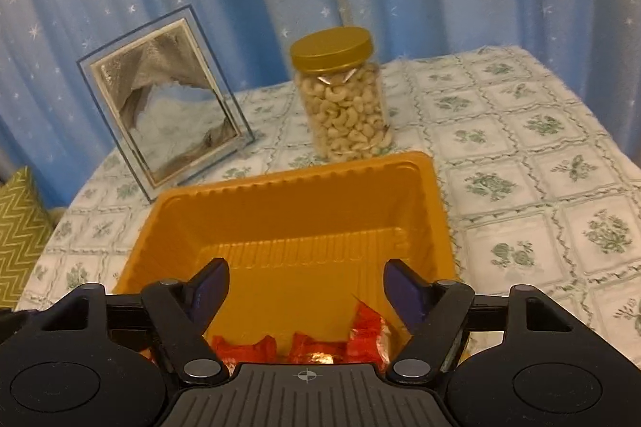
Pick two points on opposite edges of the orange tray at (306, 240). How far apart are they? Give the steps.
Real span ≈ 14.0 cm
Edges: (268, 174), (292, 333)
Span in pixels = √((292 − 268)² + (333 − 174)²) = 161 px
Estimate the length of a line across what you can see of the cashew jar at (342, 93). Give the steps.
Real span ≈ 9.1 cm
Edges: (302, 102), (381, 86)
Span in pixels = √((381 − 302)² + (102 − 86)²) = 81 px
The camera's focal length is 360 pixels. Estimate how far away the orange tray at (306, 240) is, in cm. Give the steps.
Distance = focal length × real span / span in pixels = 360 × 14.0 / 161 = 31.3 cm
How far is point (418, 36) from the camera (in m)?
0.634
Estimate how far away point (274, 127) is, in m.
0.536
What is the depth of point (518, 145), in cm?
35.3
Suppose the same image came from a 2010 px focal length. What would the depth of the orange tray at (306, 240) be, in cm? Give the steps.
Distance = focal length × real span / span in pixels = 2010 × 14.0 / 161 = 174.8 cm
